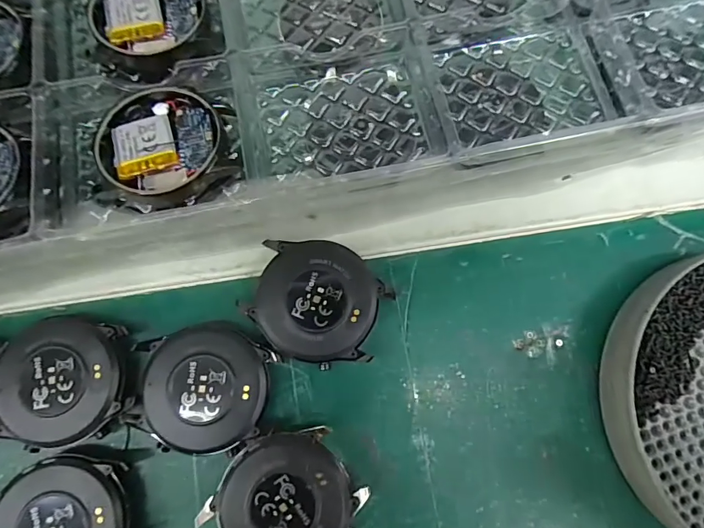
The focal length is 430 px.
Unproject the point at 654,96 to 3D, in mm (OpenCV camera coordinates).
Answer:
(120, -66, 169)

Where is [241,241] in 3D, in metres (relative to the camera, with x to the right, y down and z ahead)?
(-0.042, -0.008, 0.161)

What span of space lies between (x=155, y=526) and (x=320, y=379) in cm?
7.7

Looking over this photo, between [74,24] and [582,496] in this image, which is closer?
[582,496]

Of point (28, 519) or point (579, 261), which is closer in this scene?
point (28, 519)

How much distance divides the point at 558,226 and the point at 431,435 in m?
0.099

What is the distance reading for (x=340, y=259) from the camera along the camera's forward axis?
0.162m

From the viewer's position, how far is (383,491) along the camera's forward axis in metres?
0.155

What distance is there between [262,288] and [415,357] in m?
0.065

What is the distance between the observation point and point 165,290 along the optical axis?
167 millimetres

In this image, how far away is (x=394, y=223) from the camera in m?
0.170

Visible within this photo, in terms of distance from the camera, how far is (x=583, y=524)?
0.511 feet

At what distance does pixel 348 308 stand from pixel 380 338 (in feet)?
0.065

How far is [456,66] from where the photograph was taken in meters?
0.175

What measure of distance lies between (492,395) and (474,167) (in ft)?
0.288

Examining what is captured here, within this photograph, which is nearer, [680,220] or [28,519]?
[28,519]

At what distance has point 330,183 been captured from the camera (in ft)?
0.531

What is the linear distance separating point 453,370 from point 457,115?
10.0 centimetres

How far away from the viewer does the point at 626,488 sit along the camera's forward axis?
6.20 inches

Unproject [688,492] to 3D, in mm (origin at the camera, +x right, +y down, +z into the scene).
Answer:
(119, 81, 151)

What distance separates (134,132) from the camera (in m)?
0.157
